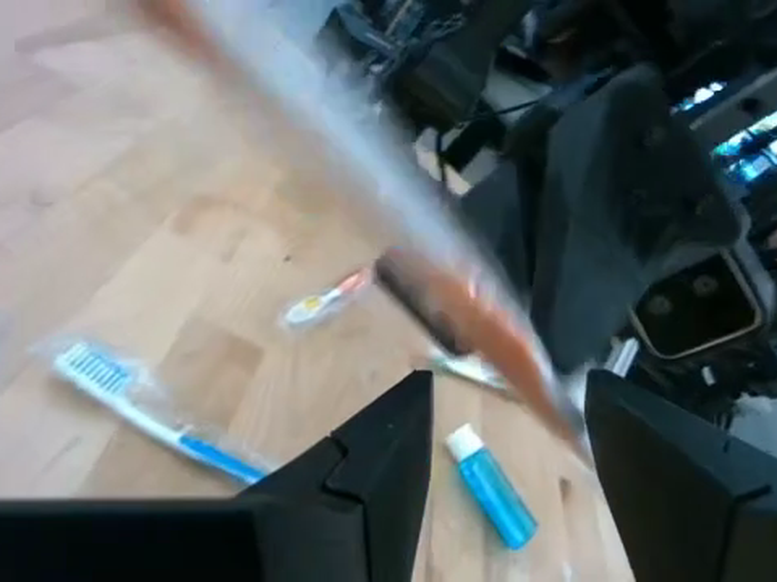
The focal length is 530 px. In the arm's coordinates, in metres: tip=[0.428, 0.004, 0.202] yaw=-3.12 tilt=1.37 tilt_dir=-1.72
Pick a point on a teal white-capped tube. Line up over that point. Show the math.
Teal white-capped tube: at (484, 477)
Spot straight below the gripper: (507, 387)
Gap right in the image: about 0.161 m (measured in the arm's xy plane; from this camera angle, the point appears left of the landing spot)
Gap up in the image: about 0.154 m (measured in the arm's xy plane; from this camera angle, the point appears below the landing spot)
Image right, in the arm's axes = (cos(yaw), sin(yaw)) = (cos(-3.12), sin(-3.12)) = (-1.000, -0.022)
Image up, in the arm's axes = (-sin(yaw), cos(yaw)) = (0.022, -1.000)
Move = gap right * image right + gap up * image up = 0.161 * (-1.000, -0.022) + 0.154 * (0.022, -1.000) = (-0.158, -0.158) m
New position = tip + move = (0.428, 0.004) + (-0.158, -0.158) = (0.270, -0.154) m
Length of the move = sqrt((-0.158)^2 + (-0.158)^2) = 0.223 m
Already lined up (within 0.02 m)? 0.223 >= 0.02, so no
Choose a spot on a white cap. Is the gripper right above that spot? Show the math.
White cap: at (463, 442)
Spot straight below the gripper: (507, 387)
Gap right in the image: about 0.142 m (measured in the arm's xy plane; from this camera angle, the point appears left of the landing spot)
Gap up in the image: about 0.175 m (measured in the arm's xy plane; from this camera angle, the point appears below the landing spot)
Image right, in the arm's axes = (cos(yaw), sin(yaw)) = (cos(-3.12), sin(-3.12)) = (-1.000, -0.022)
Image up, in the arm's axes = (-sin(yaw), cos(yaw)) = (0.022, -1.000)
Move = gap right * image right + gap up * image up = 0.142 * (-1.000, -0.022) + 0.175 * (0.022, -1.000) = (-0.138, -0.178) m
New position = tip + move = (0.428, 0.004) + (-0.138, -0.178) = (0.290, -0.174) m
Length of the move = sqrt((-0.138)^2 + (-0.178)^2) = 0.225 m
Lined up (within 0.02 m)? 0.225 >= 0.02, so no
